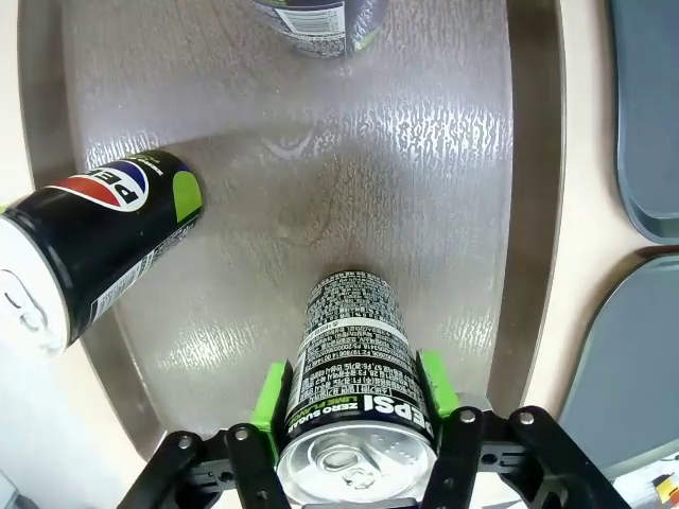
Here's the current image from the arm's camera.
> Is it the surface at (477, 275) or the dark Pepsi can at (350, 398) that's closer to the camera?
The dark Pepsi can at (350, 398)
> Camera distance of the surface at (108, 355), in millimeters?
Roughly 230 millimeters
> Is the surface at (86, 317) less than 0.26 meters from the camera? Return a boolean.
True
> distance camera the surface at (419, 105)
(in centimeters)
Roughly 17.6 centimeters
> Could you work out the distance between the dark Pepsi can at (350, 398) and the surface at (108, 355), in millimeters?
Roughly 209 millimeters
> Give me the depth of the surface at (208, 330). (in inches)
Roughly 9.1 inches
